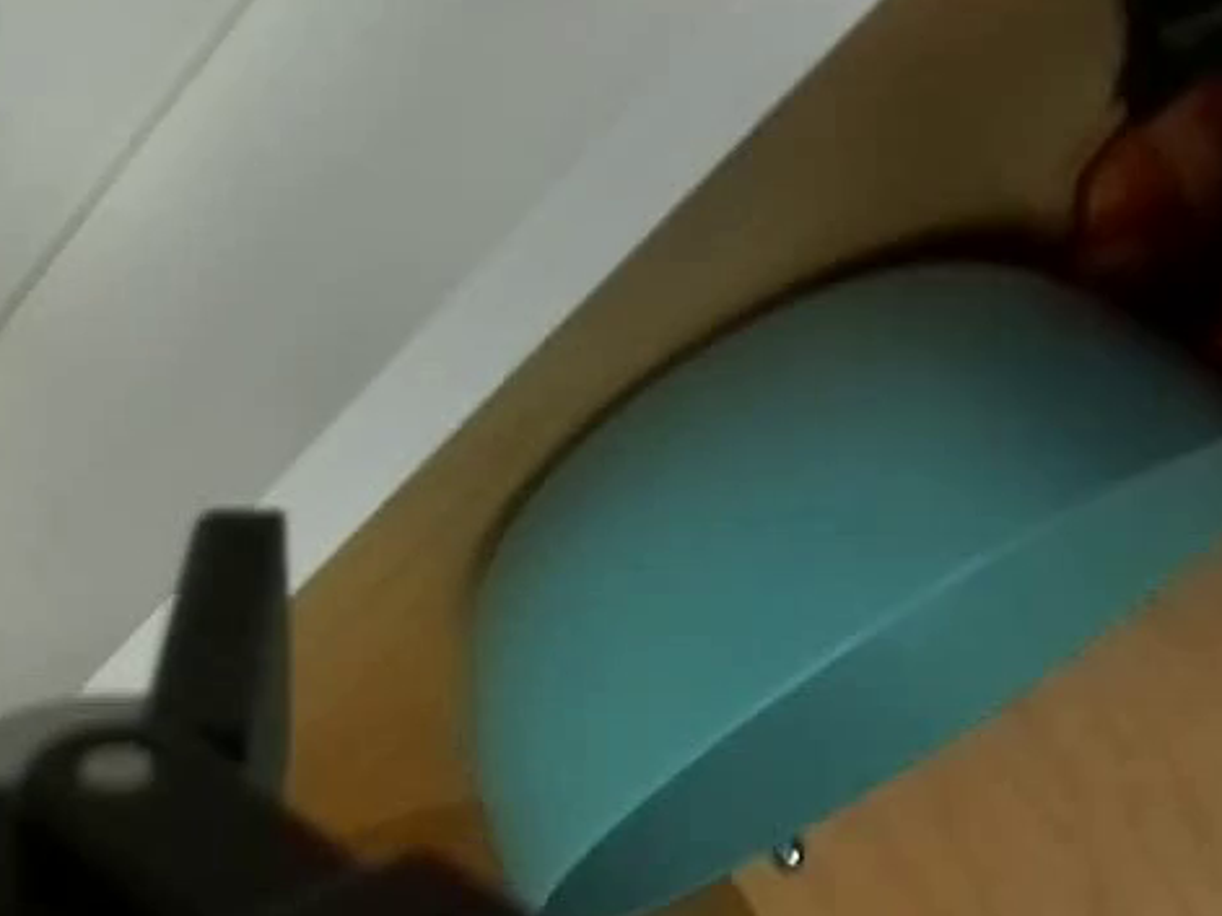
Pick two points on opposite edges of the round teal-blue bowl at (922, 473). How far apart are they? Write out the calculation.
Physical span: about 14.2 cm
Opposite edges: (475, 761), (1154, 340)
Span in pixels = sqrt((1154 - 475)^2 + (761 - 340)^2) = 799 px
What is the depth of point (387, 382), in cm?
33.2
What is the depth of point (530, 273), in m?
0.31
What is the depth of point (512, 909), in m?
0.10
